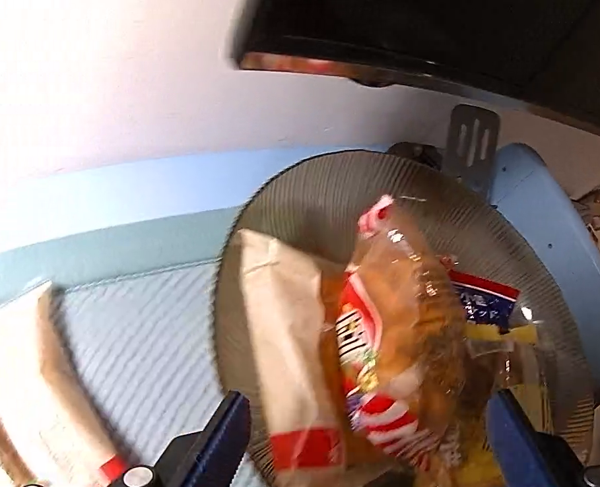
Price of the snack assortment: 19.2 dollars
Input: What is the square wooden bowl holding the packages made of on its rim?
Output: The bowl isn't square or wooden; it is a round, see-through ribbed one.
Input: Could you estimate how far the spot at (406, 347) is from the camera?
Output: 13.7 cm.
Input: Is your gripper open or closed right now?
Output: It is open.
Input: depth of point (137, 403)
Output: 18.2 cm.
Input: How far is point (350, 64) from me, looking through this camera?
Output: 13.0 cm.
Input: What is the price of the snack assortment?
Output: The snack assortment costs 19.2 dollars.
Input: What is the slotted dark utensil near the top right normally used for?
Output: It looks like a slotted spatula, which is normally used for turning or lifting food while cooking.
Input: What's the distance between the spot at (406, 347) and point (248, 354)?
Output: 6.2 cm.
